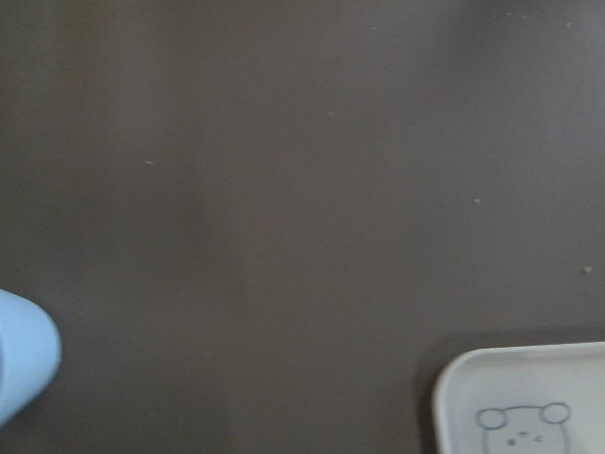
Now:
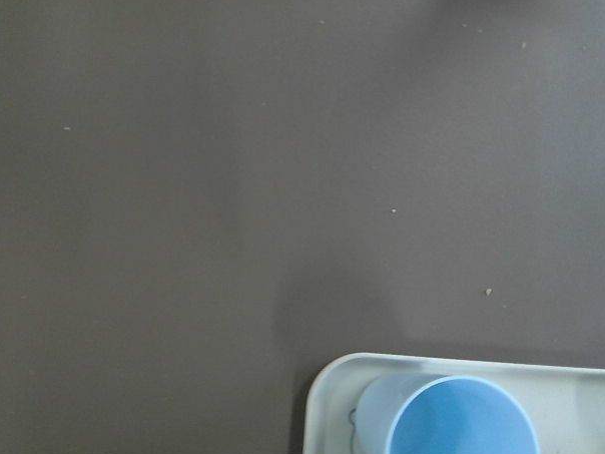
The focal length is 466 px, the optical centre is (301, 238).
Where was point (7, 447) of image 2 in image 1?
out of view
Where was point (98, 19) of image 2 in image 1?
[194, 80]
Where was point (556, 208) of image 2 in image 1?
out of view
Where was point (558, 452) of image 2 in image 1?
out of view
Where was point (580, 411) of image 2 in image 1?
out of view
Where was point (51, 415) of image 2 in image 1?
out of view
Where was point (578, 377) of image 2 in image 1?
out of view
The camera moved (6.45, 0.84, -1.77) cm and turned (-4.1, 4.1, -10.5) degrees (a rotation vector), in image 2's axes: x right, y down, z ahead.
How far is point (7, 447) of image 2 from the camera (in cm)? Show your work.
Match in image 1: out of view, so can't triangulate
Estimated depth ≈ 27.5 cm
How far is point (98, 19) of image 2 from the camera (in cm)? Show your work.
Match in image 1: (194, 80)
Lens distortion: small
Corrected for the turn = (194, 80) rotated by (4.1, -4.1, 10.5) degrees = (190, 18)
Disparity in x = 190 - 98 = 92 px
Pixels from centre = 190 - 301 = -111 px
Depth = (focal length · move right - pixels from centre · move ahead) / disparity = (466 · 6.45 - (-111) · (-1.77)) / 92 = (3005.7 - 196.47) / 92 = 2809.23 / 92 = 30.5 cm
